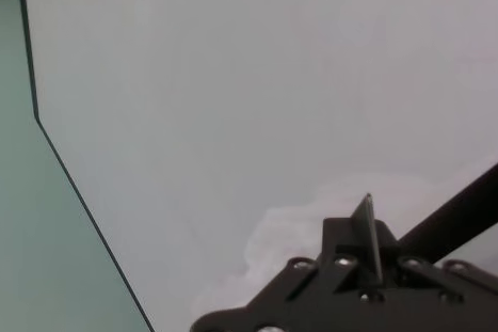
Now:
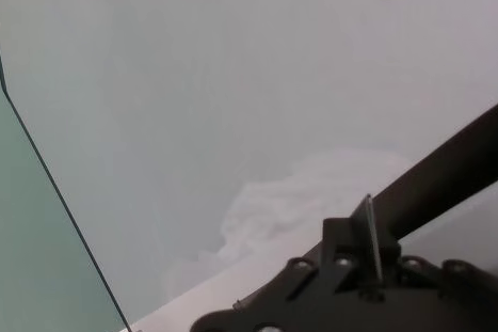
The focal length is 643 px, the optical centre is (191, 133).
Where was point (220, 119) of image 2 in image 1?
[302, 136]
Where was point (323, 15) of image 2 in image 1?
[430, 26]
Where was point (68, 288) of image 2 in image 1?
[97, 328]
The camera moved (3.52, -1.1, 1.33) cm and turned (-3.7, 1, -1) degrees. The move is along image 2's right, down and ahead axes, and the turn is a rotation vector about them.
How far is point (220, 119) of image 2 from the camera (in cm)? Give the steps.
Same point in image 1: (302, 136)
Lens distortion: small
With the camera's turn undone = (302, 136) rotated by (3.7, -1, 1) degrees = (291, 96)
Shift in x = 291 - 220 = 71 px
Pixels from centre = 291 - 191 = 100 px
Depth = (focal length × move right - pixels from centre × move ahead) / shift = (643 × 3.52 - 100 × 1.33) / 71 = (2263.36 - 133) / 71 = 2130.36 / 71 = 30.0 cm
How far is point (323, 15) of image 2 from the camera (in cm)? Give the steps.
Same point in image 1: (430, 26)
Lens distortion: small
With the camera's turn undone = (430, 26) rotated by (3.7, -1, 1) degrees = (422, -12)
Shift in x = 422 - 323 = 99 px
Pixels from centre = 422 - 191 = 231 px
Depth = (focal length × move right - pixels from centre × move ahead) / shift = (643 × 3.52 - 231 × 1.33) / 99 = (2263.36 - 307.23) / 99 = 1956.13 / 99 = 19.8 cm
